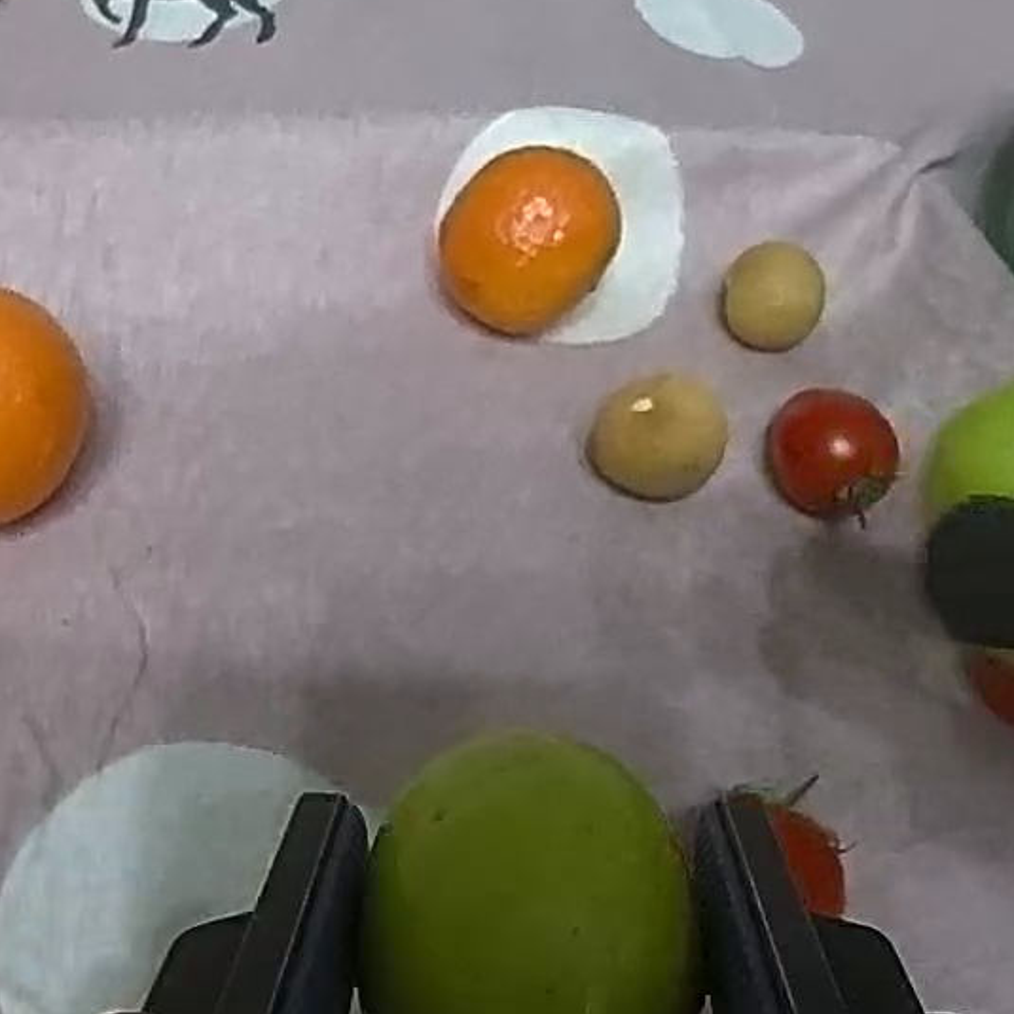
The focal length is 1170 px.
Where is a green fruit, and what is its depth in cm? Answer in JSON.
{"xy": [529, 978], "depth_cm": 9.6}
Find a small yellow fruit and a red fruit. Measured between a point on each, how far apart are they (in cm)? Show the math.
Small yellow fruit: at (656, 438), depth ≈ 23.7 cm
Red fruit: at (834, 455), depth ≈ 24.5 cm
Difference in the image plane ≈ 4.0 cm
Depth difference = 24.5 - 23.7 = 0.8 cm
Straight-line distance = √(difference in the image plane² + depth difference²) = √(4.0² + 0.8²) = 4.1 cm
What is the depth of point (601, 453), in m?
0.242
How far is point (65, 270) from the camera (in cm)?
24.3
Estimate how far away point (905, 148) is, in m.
0.310
